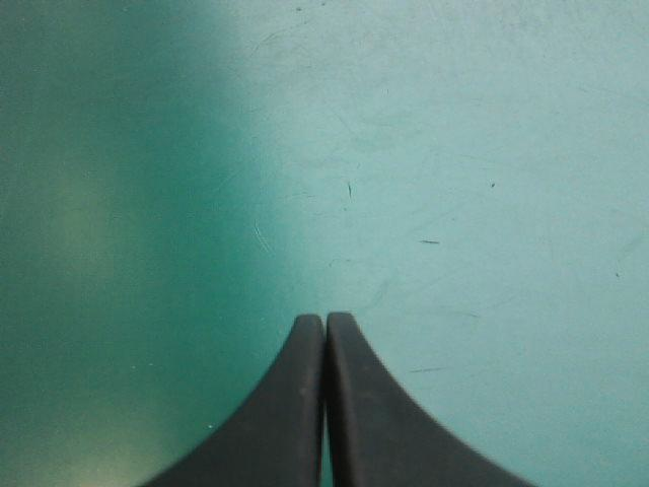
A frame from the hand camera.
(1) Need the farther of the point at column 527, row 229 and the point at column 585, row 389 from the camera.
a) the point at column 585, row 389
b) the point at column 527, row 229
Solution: b
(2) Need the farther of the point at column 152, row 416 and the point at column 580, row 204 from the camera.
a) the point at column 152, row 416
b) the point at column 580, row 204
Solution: b
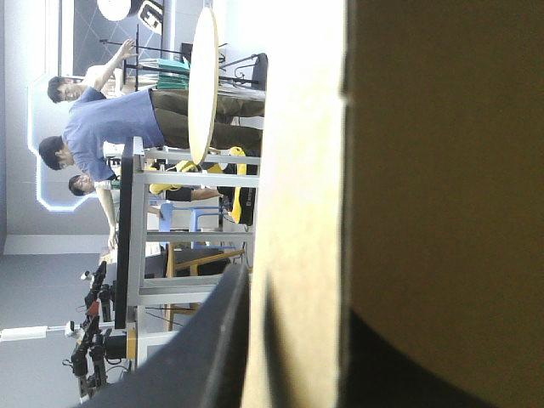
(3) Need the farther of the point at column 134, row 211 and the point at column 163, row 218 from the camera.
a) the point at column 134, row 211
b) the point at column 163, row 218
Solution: b
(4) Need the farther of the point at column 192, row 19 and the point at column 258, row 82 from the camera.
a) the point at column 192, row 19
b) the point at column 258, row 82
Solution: a
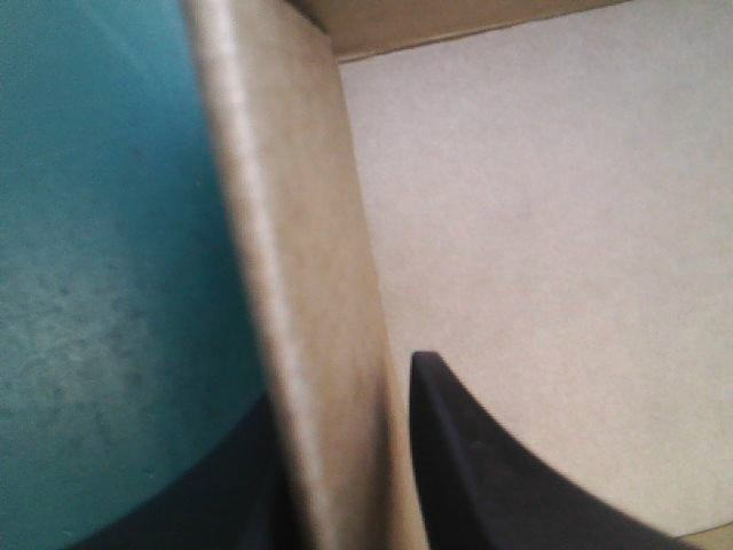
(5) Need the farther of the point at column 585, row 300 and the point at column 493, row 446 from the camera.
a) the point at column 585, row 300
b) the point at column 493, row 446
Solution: a
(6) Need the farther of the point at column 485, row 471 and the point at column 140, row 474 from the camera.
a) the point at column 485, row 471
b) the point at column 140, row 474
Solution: b
